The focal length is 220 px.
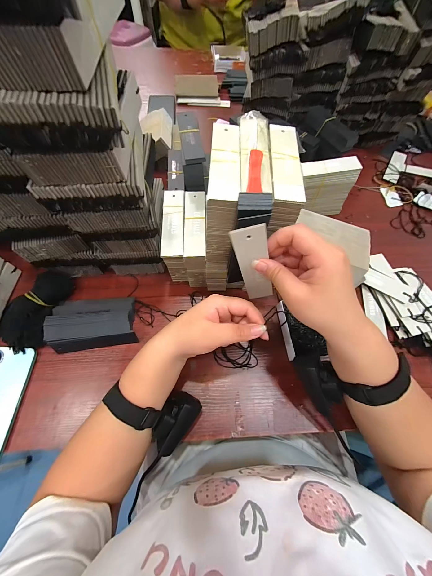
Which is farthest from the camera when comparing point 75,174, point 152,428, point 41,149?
point 152,428

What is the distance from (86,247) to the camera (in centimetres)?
34.2

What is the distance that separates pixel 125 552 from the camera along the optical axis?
6.53 inches

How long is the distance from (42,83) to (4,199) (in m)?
0.171

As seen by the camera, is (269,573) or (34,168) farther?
(34,168)

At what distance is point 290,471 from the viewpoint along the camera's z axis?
0.224m

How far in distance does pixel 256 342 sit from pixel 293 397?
0.323 ft

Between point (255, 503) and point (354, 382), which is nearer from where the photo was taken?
point (255, 503)

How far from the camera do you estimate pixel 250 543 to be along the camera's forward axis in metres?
0.169

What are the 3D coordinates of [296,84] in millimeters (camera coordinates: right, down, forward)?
(177, -446, 482)

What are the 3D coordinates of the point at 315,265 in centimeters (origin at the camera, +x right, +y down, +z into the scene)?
(8.7, -2.0, 19.2)

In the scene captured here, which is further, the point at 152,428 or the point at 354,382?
the point at 152,428

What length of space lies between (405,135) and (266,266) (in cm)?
75.8

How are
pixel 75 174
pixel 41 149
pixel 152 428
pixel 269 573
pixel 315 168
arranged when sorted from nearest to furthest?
pixel 269 573
pixel 41 149
pixel 75 174
pixel 152 428
pixel 315 168

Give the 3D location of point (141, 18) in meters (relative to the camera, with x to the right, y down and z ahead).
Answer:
(-0.560, -2.013, 1.641)

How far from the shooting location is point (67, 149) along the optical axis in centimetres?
18.9

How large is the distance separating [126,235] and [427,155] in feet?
2.631

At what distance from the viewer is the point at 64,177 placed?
0.214 m

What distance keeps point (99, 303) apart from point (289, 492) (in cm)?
35.9

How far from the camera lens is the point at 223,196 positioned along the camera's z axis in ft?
0.713

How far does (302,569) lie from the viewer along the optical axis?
153mm

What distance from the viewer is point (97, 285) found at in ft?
1.309

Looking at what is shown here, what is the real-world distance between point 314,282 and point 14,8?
262 mm
